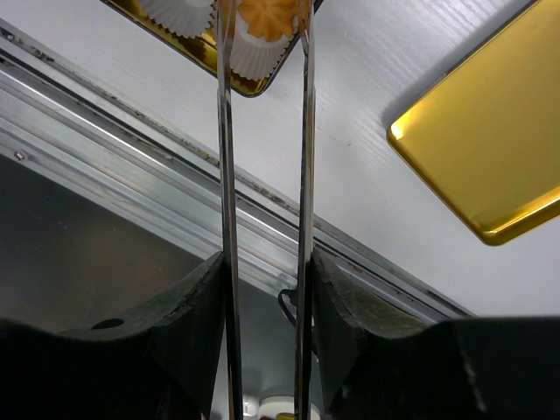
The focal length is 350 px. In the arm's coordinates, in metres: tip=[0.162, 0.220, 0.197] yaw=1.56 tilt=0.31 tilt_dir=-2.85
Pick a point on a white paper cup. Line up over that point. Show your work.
White paper cup: pixel (185, 17)
Going straight down, the gripper lands at: (294, 123)
Error right in the image ~ -0.069 m
Error up in the image ~ 0.082 m
Image right, in the arm's axes = (cos(yaw), sin(yaw)) = (cos(1.56), sin(1.56)) = (0.011, 1.000)
Image up, in the arm's axes = (-sin(yaw), cos(yaw)) = (-1.000, 0.011)
Move = error right * image right + error up * image up = -0.069 * (0.011, 1.000) + 0.082 * (-1.000, 0.011) = (-0.083, -0.068) m
New position = tip + move = (0.162, 0.220) + (-0.083, -0.068) = (0.079, 0.152) m
Distance to move = sqrt((-0.083)**2 + (-0.068)**2) = 0.107 m
Lined up to begin with (within 0.02 m)? 0.107 >= 0.02, so no
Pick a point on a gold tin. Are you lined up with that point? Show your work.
Gold tin: pixel (479, 137)
Going straight down, the gripper lands at: (294, 123)
Error right in the image ~ 0.152 m
Error up in the image ~ -0.009 m
Image right, in the arm's axes = (cos(yaw), sin(yaw)) = (cos(1.56), sin(1.56)) = (0.011, 1.000)
Image up, in the arm's axes = (-sin(yaw), cos(yaw)) = (-1.000, 0.011)
Move = error right * image right + error up * image up = 0.152 * (0.011, 1.000) + (-0.009) * (-1.000, 0.011) = (0.011, 0.152) m
New position = tip + move = (0.162, 0.220) + (0.011, 0.152) = (0.173, 0.372) m
Distance to move = sqrt(0.011**2 + 0.152**2) = 0.152 m
Lined up (within 0.02 m)? 0.152 >= 0.02, so no
